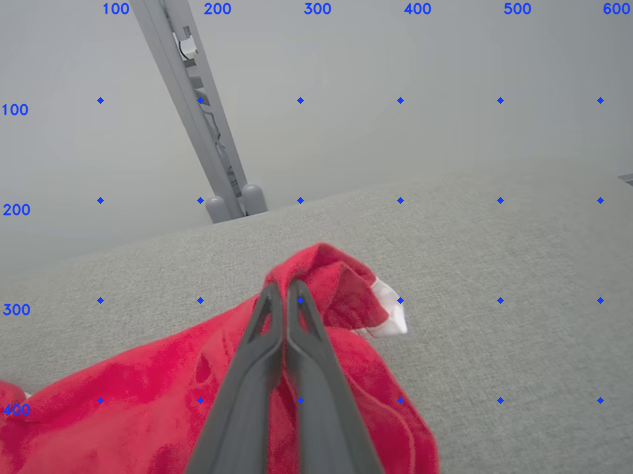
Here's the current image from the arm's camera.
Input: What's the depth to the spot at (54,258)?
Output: Around 60 centimetres
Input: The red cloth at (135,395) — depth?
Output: Around 16 centimetres
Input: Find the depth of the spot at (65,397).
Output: Around 16 centimetres
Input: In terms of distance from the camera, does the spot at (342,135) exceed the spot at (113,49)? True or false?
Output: True
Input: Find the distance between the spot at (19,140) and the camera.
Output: Around 46 centimetres
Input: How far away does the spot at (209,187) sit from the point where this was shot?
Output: Around 58 centimetres
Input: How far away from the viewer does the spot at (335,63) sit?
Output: Around 50 centimetres
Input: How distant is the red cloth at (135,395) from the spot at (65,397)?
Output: Around 4 centimetres
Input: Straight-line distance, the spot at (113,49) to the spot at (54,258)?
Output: Around 43 centimetres
